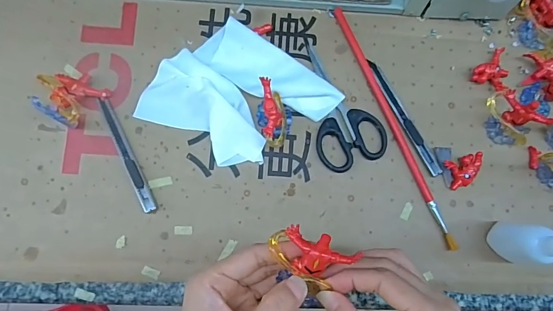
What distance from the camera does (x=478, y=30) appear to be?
15.56 inches

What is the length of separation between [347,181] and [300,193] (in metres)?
0.047

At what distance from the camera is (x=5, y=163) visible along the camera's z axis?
0.364 meters

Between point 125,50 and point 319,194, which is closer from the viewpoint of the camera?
point 319,194

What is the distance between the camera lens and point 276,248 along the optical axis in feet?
0.808

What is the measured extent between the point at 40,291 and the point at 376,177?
1.071ft

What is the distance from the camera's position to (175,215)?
0.355 m

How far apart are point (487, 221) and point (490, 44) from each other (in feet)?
0.612

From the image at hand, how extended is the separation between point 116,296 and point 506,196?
1.256 ft

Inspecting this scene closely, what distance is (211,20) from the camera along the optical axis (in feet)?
1.307

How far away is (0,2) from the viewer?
1.320 feet

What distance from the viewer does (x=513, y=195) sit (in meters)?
0.354

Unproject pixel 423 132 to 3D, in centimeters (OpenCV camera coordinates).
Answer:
(14.8, -2.2, 37.0)

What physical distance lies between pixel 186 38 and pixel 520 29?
13.74 inches

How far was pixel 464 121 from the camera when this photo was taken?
0.373 m

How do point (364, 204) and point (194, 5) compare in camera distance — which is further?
point (194, 5)

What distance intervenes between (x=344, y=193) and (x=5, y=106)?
325 millimetres

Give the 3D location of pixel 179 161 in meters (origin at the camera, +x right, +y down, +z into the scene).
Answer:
(-0.090, 0.007, 0.366)

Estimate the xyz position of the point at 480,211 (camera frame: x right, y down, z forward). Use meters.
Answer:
(0.200, 0.055, 0.350)

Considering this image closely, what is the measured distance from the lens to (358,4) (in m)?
0.388
